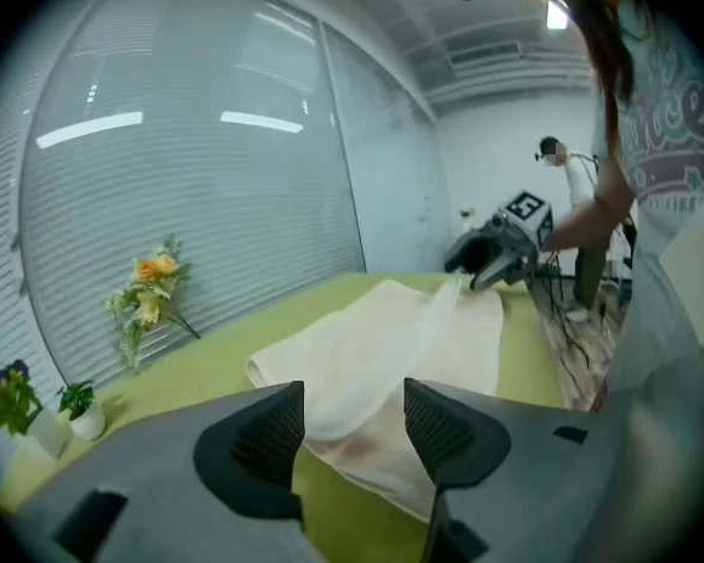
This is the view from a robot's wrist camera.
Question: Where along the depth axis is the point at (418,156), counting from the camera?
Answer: Somewhere near 56.4 in.

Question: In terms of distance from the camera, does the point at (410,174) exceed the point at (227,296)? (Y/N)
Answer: Y

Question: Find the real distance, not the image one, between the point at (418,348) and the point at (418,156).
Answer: Straight line: 71.3 in.

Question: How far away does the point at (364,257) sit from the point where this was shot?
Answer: The point at (364,257) sits about 33.6 in away.

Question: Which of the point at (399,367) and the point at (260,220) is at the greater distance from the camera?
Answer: The point at (260,220), I'd say.

